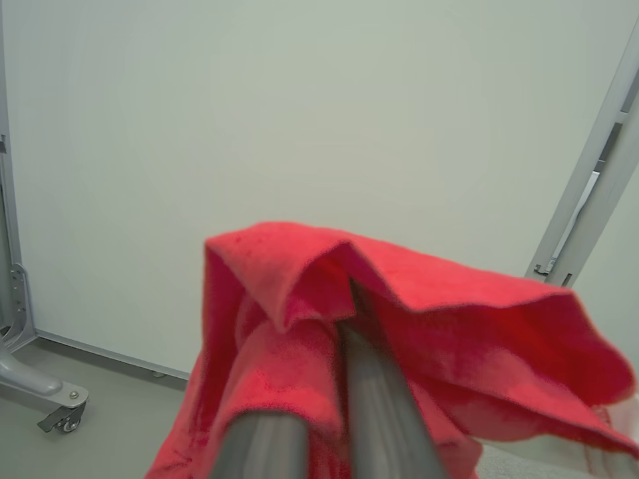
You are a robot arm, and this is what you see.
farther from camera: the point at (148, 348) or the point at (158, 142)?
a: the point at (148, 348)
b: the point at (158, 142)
a
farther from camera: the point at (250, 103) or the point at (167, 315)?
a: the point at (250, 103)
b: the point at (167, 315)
b
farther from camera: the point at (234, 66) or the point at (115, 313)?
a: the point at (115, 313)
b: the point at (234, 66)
a
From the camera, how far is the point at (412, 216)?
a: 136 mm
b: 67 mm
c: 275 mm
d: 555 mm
d
